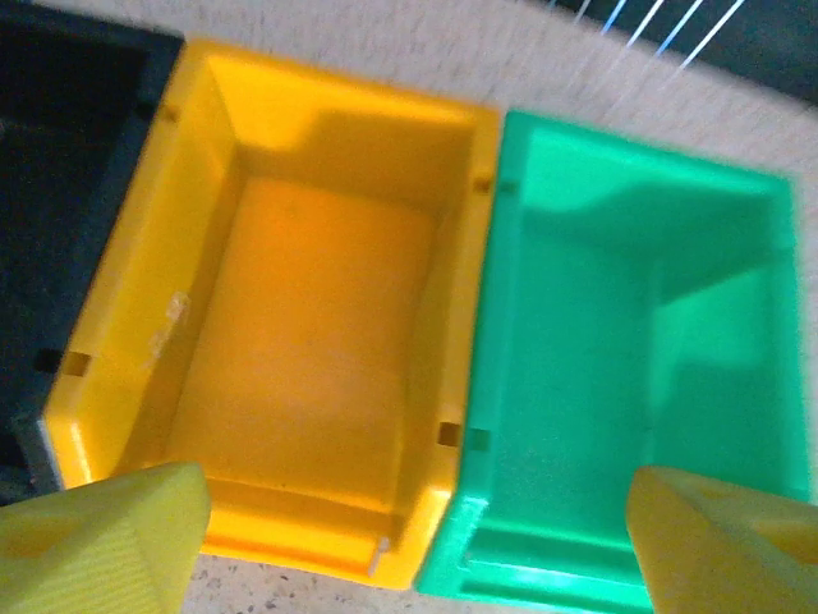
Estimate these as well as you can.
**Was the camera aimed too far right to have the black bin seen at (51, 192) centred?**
yes

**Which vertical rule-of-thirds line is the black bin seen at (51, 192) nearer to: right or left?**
left

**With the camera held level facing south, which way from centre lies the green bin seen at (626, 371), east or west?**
west

